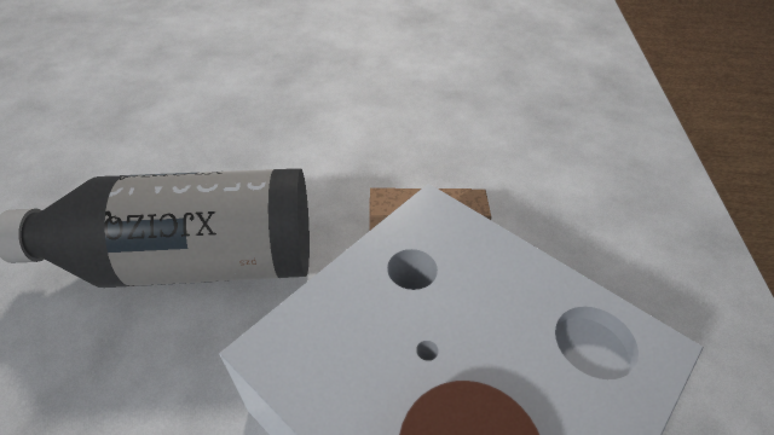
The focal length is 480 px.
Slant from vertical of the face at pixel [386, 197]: 90°
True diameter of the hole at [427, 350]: 1 cm
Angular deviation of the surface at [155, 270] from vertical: 4°
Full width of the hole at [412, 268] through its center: 2 cm
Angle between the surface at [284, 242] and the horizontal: 61°
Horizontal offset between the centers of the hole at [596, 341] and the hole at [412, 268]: 8 cm
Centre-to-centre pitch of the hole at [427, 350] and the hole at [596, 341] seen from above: 7 cm
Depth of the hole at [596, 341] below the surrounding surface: 1 cm
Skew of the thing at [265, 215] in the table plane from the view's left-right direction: 5°
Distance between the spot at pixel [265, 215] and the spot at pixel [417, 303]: 9 cm
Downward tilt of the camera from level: 47°
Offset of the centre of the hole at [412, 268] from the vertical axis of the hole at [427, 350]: 4 cm
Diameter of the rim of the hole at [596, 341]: 3 cm
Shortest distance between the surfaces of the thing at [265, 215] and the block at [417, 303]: 3 cm
